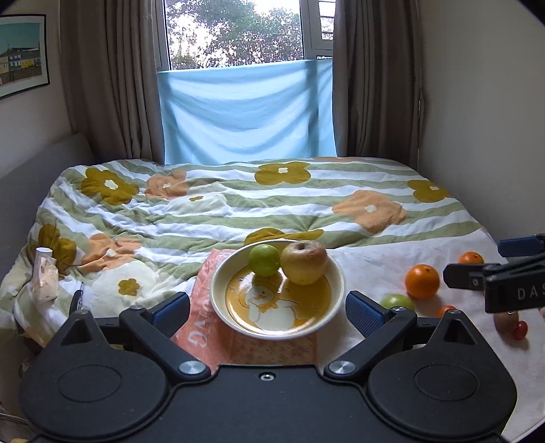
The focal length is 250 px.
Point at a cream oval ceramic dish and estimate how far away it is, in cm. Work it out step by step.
Position in the image: (271, 308)
Edge pixels: (210, 295), (343, 284)
Size in pixels = sqrt((343 - 210)**2 + (295 - 284)**2) = 133 px
Physical size ~ 19.3 cm
Distance from the camera = focal length * physical size / size in pixels = 250 * 19.3 / 133 = 36.3 cm
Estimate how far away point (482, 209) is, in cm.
85.1
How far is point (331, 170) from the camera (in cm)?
116.5
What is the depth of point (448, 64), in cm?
81.7
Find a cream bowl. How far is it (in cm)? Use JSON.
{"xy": [237, 260], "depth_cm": 42.2}
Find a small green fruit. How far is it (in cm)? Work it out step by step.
Position in the image: (264, 259)
Edge pixels: (264, 244), (264, 276)
Size in pixels = 276 - 244 = 32 px
Physical size ~ 5.1 cm
Distance from the camera = focal length * physical size / size in pixels = 250 * 5.1 / 32 = 39.8 cm
